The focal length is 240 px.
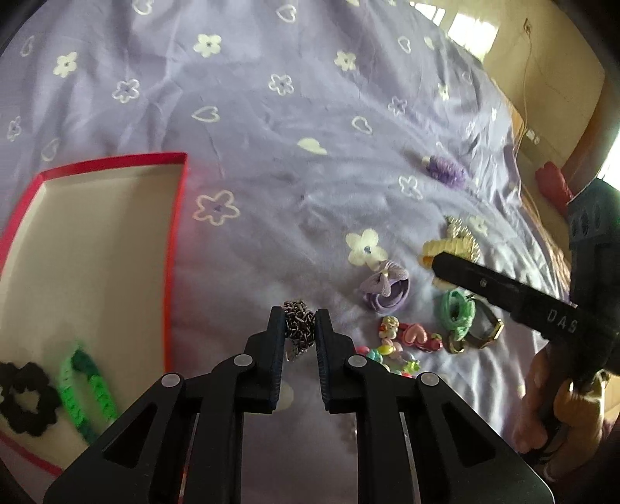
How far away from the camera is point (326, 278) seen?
0.190 m

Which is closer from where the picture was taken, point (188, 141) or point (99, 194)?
point (99, 194)

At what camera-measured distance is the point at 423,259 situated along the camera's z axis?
155mm

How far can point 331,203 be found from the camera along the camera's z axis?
0.235 m

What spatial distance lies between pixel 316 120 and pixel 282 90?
0.272ft

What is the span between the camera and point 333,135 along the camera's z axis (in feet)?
1.012

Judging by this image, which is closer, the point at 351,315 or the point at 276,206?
the point at 351,315

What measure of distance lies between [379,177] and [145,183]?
0.274m

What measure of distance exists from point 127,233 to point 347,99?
40.3cm

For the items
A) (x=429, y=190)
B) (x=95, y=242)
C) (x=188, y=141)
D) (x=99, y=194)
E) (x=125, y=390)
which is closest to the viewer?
(x=125, y=390)

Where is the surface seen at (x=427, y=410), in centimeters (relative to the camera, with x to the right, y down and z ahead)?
(3.8, 4.6, 5.2)

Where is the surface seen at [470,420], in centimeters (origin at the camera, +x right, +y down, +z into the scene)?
(5.0, 4.8, 4.3)

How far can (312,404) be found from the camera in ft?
0.430

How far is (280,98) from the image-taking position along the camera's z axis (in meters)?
0.314

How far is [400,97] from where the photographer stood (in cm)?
37.8

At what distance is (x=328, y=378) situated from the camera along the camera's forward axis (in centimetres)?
7.4

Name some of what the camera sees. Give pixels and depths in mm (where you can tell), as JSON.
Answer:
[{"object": "green scrunchie", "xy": [457, 312], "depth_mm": 191}, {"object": "yellow clip", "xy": [445, 246], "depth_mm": 146}, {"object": "black scrunchie", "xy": [27, 399]}, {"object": "green clip", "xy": [87, 387]}, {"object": "bunched silver chain", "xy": [297, 321]}, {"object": "watch", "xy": [494, 330], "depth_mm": 178}]

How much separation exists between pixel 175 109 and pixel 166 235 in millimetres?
200
